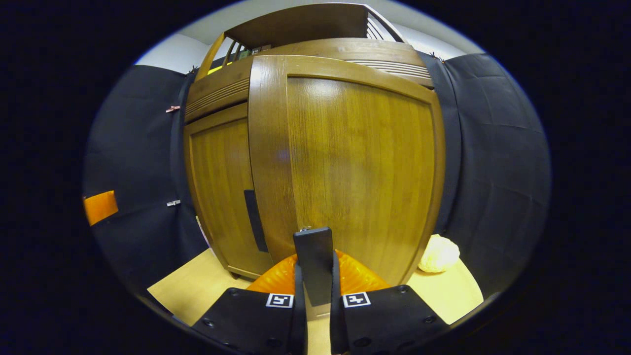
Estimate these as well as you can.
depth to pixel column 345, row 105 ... 14 centimeters
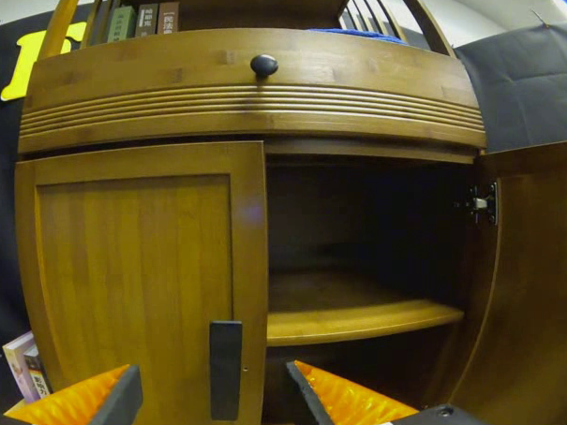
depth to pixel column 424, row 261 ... 43 centimeters
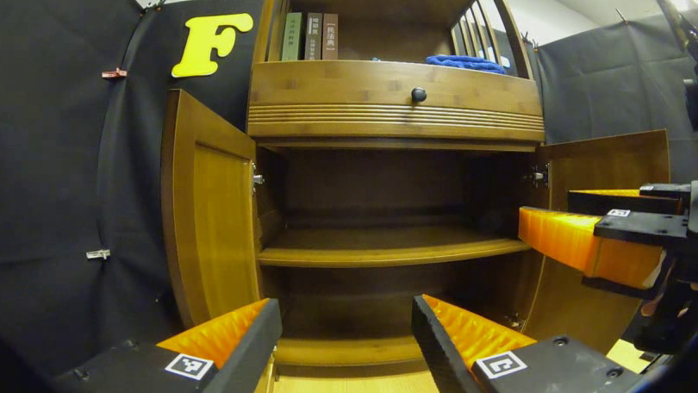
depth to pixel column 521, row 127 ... 42 centimeters
